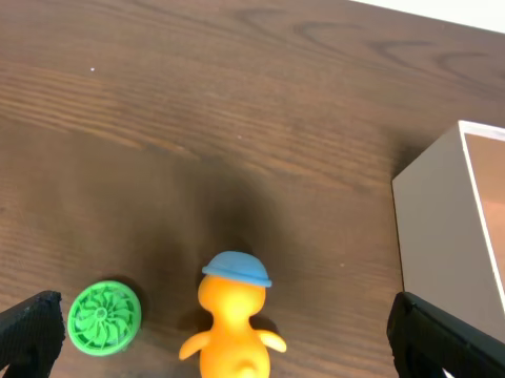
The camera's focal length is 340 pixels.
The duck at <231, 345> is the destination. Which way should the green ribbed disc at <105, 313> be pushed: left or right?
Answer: right
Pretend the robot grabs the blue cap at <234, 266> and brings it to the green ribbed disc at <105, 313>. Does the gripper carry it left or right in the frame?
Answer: left
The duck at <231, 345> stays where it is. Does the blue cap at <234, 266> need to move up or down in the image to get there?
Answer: down
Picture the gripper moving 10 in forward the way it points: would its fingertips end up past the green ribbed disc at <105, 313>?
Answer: Yes.
